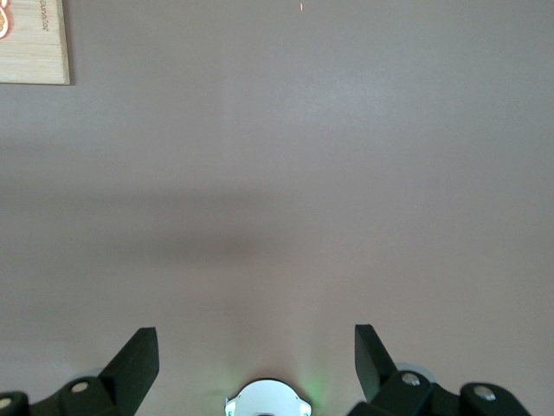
Seen from the camera, point (113,218) lies at a depth of 0.658 m.
From the viewpoint, point (61,374) is farther than point (499,27) by approximately 0.173 m.
The photo places point (28,42) at a depth of 0.584 m.
The range from the camera to point (439,36) is 0.573 m.
Between point (113,218) and point (28,42), the distance is 0.341 m.
